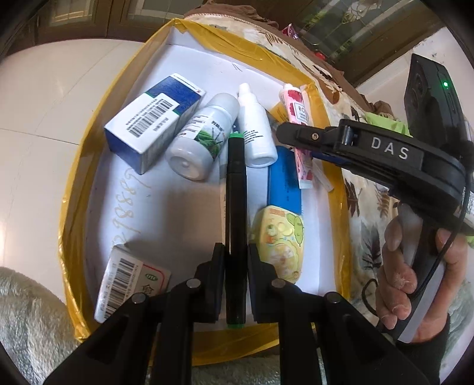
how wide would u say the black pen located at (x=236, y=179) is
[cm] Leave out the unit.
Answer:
1.4
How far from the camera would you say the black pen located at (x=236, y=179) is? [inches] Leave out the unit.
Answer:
4.9
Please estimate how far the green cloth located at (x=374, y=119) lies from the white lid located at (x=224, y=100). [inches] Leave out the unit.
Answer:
21.5
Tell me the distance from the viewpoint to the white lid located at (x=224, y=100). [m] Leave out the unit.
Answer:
0.134
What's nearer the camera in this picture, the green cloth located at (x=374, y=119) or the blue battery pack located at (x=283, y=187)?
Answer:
blue battery pack
